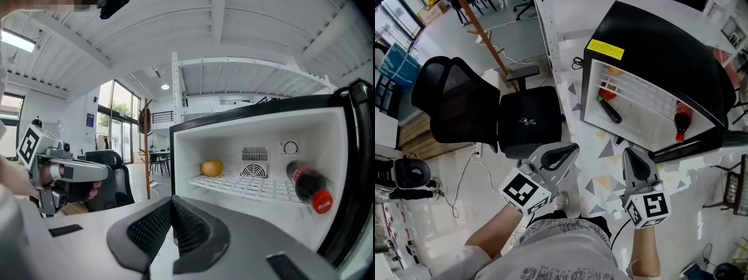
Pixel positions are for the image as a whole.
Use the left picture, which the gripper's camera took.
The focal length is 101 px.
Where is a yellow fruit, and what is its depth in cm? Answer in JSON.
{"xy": [211, 168], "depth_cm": 31.9}
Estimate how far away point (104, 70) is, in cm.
146.7
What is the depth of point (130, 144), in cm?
531.4
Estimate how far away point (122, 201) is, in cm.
79.0
